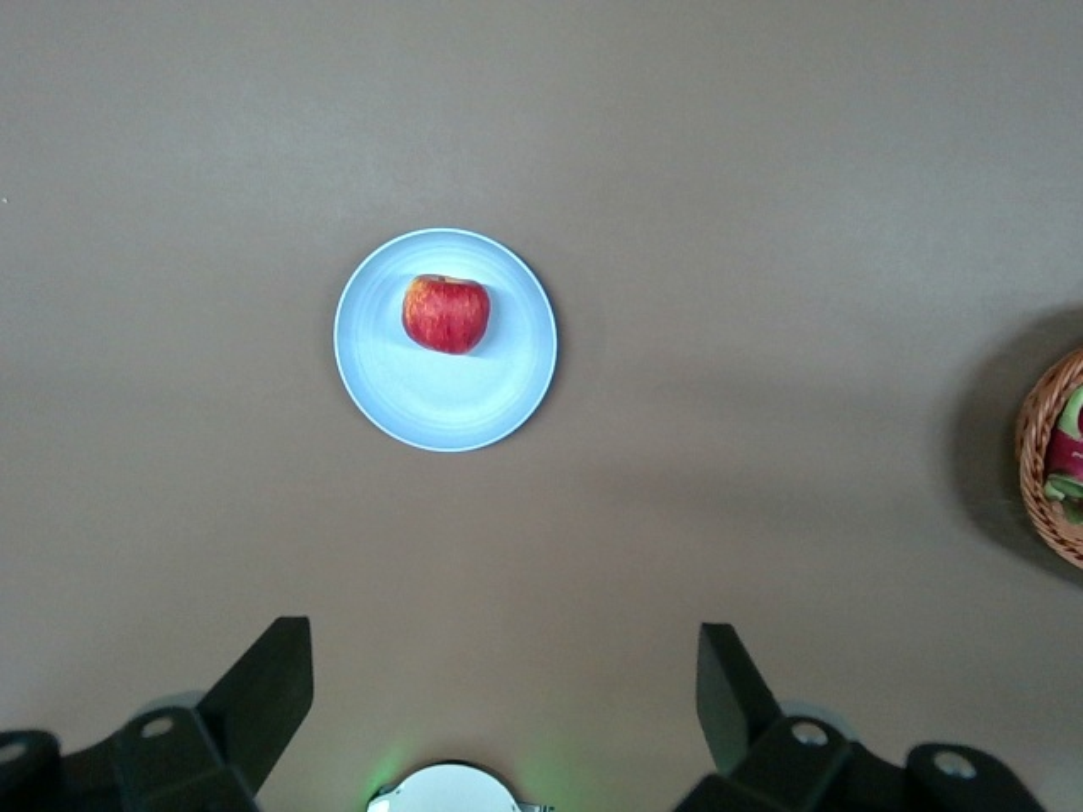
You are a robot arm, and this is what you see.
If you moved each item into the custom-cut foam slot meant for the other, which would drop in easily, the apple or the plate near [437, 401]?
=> the apple
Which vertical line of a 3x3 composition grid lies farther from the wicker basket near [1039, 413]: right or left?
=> left
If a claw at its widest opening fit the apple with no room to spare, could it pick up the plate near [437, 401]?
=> no
